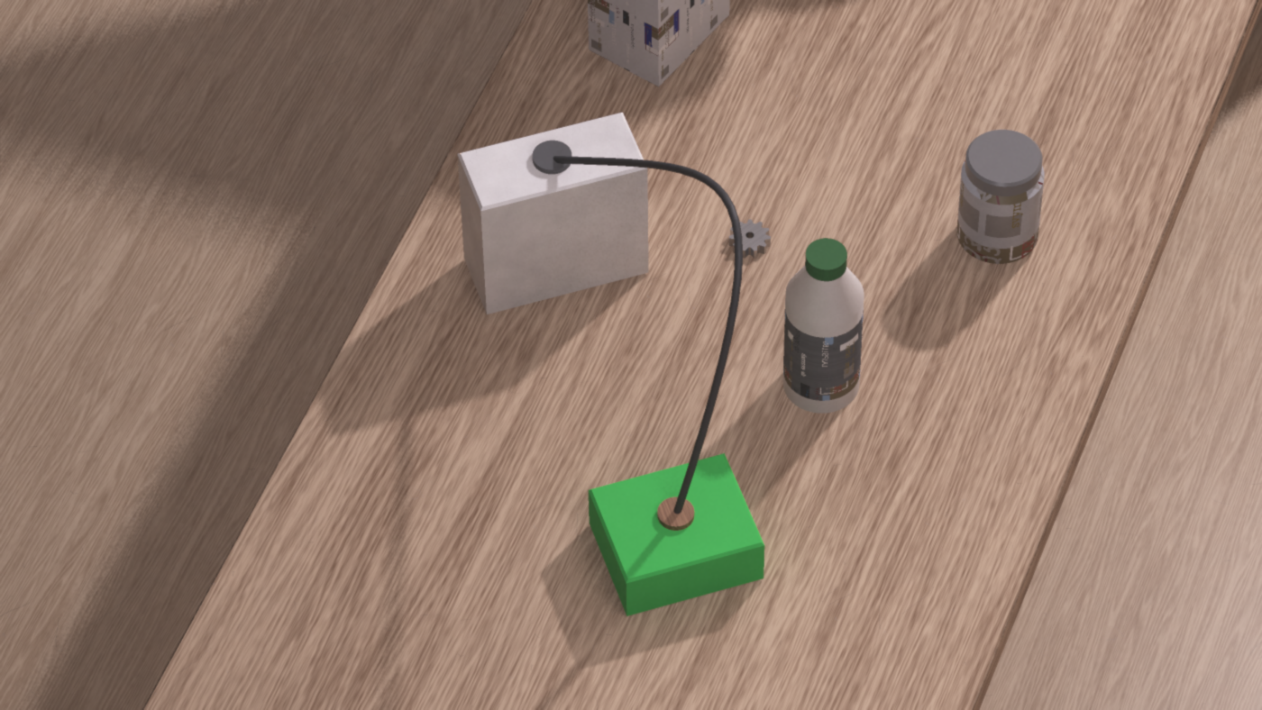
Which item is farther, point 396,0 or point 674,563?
point 396,0

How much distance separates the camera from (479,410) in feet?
10.387

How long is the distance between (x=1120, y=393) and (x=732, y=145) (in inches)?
29.90

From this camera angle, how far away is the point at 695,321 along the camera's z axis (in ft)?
10.557

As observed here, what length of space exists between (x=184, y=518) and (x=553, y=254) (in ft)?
2.626

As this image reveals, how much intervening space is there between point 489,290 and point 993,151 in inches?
15.44

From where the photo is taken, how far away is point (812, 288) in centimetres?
307.2

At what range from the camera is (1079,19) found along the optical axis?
341.0cm

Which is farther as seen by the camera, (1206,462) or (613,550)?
(1206,462)

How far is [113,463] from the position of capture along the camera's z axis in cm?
391.9

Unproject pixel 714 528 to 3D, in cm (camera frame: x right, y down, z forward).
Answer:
(5.9, 12.4, 304.1)

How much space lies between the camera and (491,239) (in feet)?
10.356

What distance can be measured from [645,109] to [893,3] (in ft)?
0.751

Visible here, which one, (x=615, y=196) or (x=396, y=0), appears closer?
(x=615, y=196)

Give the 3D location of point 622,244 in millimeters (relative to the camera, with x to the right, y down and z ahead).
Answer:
(-6, -83, 3210)

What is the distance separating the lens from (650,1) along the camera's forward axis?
3.297 m

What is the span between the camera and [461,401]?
3172 millimetres
